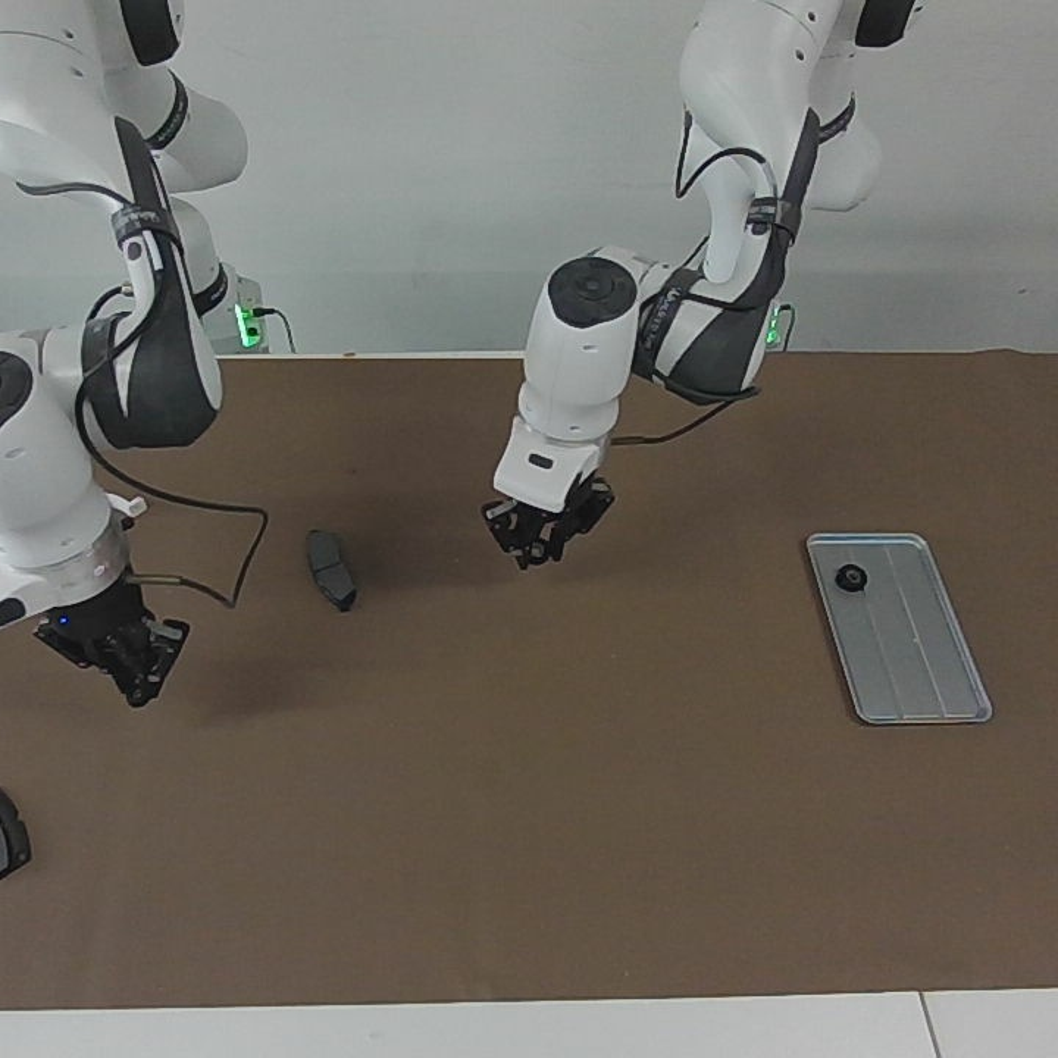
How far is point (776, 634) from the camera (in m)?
1.000
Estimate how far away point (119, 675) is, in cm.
76.6
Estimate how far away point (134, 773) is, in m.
0.896
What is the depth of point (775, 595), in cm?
102.8
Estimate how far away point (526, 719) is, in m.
0.937
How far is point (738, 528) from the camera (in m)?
1.087
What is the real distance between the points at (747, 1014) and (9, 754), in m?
0.737
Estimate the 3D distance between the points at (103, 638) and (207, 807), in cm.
24.3
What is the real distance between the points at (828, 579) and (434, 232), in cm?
113.8
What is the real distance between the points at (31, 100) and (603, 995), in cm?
85.9
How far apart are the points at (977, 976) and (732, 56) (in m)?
0.819
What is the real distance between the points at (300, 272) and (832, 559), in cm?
127.4
